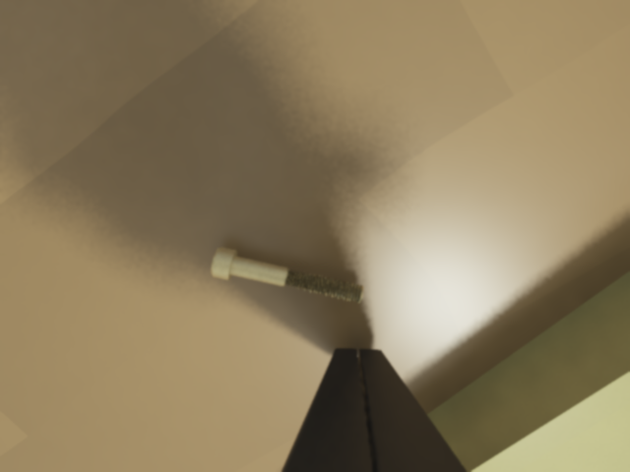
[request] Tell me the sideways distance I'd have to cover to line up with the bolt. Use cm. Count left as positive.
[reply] 2.0
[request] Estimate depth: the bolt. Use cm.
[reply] 8.9
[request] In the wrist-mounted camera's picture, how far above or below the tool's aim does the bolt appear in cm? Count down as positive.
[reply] -2.7
